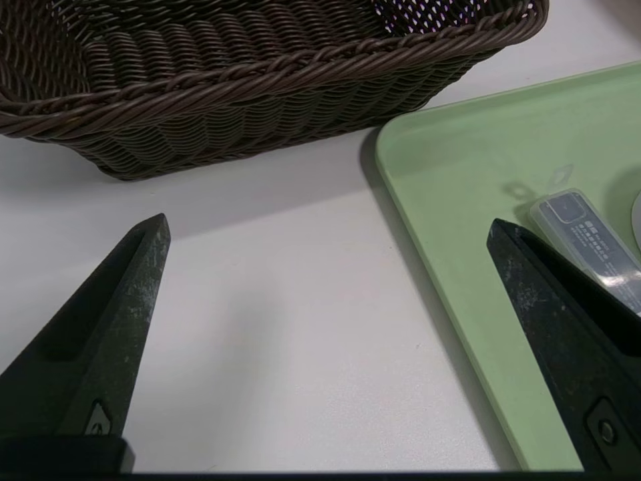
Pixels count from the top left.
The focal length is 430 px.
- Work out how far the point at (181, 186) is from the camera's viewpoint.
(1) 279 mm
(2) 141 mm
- 1
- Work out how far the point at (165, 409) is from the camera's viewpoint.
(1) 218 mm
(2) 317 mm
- 1
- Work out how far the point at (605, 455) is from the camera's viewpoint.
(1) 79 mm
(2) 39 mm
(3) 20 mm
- 1
